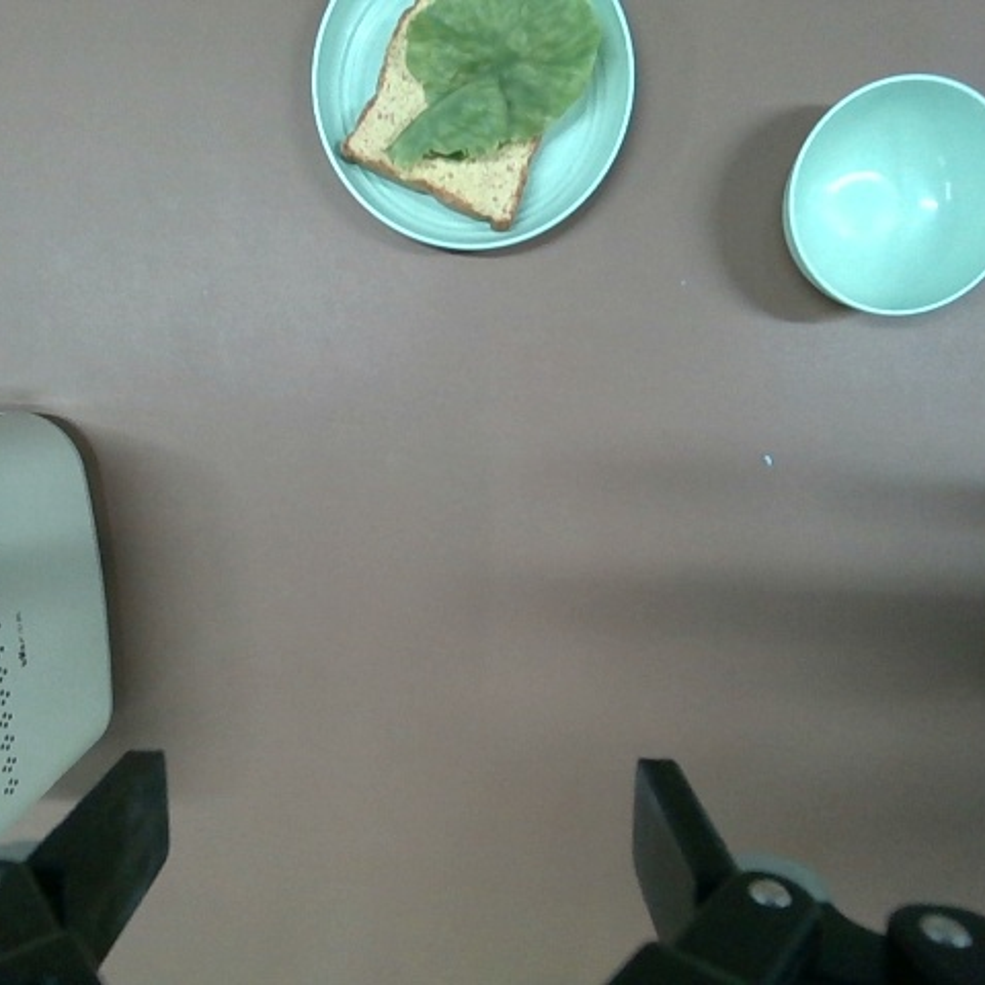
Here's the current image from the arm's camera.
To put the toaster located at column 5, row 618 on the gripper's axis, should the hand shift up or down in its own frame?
Shift down.

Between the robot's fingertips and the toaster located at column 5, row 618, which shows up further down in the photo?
The robot's fingertips are further down in the photo.

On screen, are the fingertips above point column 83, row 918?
Yes.

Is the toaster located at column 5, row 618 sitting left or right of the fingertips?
Left, that's it.

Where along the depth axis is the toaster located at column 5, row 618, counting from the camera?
436 mm.

